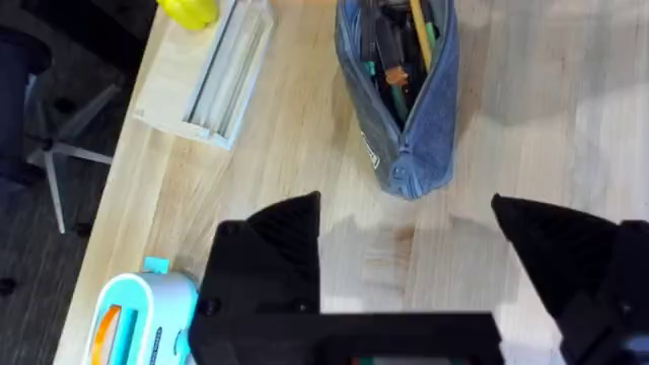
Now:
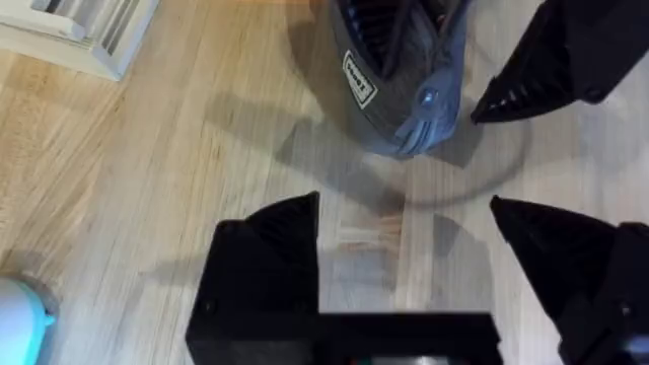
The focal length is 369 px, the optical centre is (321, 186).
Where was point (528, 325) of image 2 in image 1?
[506, 327]
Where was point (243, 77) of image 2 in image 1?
[304, 142]
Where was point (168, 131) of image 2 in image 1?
[259, 181]
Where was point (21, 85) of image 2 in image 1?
[178, 155]
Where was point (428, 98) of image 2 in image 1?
[409, 170]
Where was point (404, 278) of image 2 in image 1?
[410, 285]
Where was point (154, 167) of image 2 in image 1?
[251, 206]
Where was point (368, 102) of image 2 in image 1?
[377, 165]
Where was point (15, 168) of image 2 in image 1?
[178, 207]
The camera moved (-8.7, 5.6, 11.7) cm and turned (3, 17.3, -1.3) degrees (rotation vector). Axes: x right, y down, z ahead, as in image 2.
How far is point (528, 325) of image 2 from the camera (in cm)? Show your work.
In image 1: (506, 327)
Lens distortion: small
With the camera's turn undone = (506, 327) rotated by (-3, -17.3, 1.3) degrees = (381, 338)
Parallax in x = 381 - 528 = -147 px
Pixels from centre = 381 - 321 = 60 px
Depth = (focal length * move right - pixels from centre * move ahead) / parallax = (369 * (-8.7) - 60 * 11.7) / (-147) = (-3210.3 - 702) / (-147) = -3912.3 / (-147) = 26.6 cm
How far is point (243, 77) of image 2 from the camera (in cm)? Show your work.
In image 1: (304, 142)
Lens distortion: small
With the camera's turn undone = (304, 142) rotated by (-3, -17.3, 1.3) degrees = (188, 158)
Parallax in y = 158 - 77 = 81 px
Pixels from centre = 158 - 186 = -28 px
Depth = (focal length * move down - pixels from centre * move ahead) / parallax = (369 * 5.6 - (-28) * 11.7) / 81 = (2066.4 - (-327.6)) / 81 = 2394 / 81 = 29.6 cm
